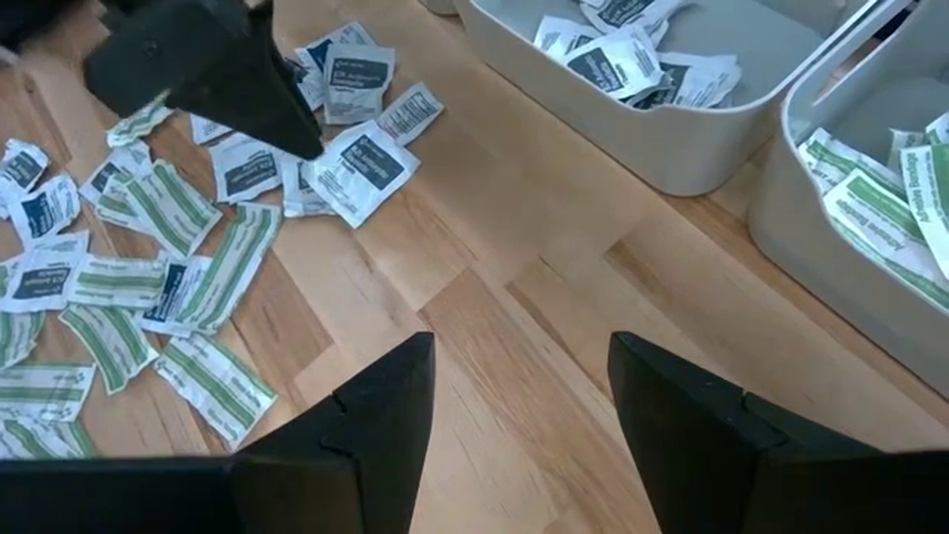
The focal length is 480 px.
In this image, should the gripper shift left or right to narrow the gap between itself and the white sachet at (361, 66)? left
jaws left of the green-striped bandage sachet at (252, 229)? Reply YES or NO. NO
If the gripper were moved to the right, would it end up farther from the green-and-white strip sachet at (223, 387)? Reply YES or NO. YES
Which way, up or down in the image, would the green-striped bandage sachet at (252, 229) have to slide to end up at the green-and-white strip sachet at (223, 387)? down
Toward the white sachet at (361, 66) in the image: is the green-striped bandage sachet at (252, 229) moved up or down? up
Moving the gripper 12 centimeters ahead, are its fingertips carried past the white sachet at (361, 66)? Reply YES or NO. NO
